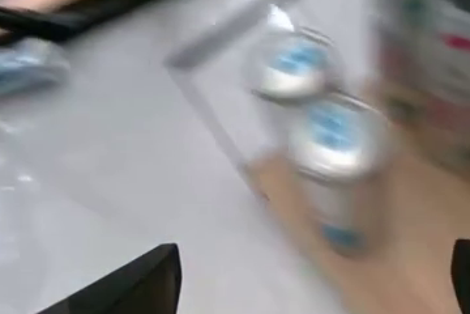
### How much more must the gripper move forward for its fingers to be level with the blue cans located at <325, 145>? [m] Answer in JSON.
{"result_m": 0.116}

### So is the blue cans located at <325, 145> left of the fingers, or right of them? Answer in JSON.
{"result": "right"}

